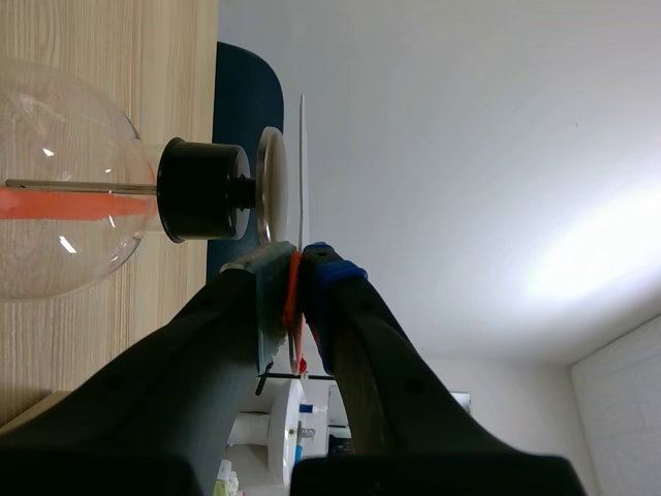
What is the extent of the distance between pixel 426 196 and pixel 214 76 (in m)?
0.939

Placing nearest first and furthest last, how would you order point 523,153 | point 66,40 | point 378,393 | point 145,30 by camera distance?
point 378,393
point 66,40
point 145,30
point 523,153

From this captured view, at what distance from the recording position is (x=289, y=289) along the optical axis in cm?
11.9

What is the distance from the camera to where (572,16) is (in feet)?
2.824

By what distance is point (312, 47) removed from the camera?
95.9 cm

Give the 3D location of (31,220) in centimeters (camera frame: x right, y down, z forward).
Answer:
(-9.9, -0.8, 13.0)

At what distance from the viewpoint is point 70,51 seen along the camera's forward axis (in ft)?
0.851

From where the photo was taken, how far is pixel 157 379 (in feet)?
0.211

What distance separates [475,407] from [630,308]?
3.366 feet

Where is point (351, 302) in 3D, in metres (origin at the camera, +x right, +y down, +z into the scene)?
(0.003, 0.013, 0.094)

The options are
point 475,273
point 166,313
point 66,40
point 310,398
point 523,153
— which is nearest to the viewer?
point 66,40

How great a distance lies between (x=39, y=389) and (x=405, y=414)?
11.06 inches

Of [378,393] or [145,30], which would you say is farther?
[145,30]

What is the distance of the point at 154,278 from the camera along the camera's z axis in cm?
39.4

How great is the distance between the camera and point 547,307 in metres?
1.898

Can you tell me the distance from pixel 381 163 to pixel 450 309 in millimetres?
1023

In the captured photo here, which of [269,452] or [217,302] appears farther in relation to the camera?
[269,452]

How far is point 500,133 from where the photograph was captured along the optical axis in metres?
1.119

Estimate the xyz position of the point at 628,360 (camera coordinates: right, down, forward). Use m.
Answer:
(1.475, 0.580, 2.013)

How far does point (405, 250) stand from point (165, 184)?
1.512 m

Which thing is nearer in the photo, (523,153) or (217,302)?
(217,302)

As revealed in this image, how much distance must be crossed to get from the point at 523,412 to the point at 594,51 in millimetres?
2112

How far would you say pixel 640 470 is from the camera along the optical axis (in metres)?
1.904
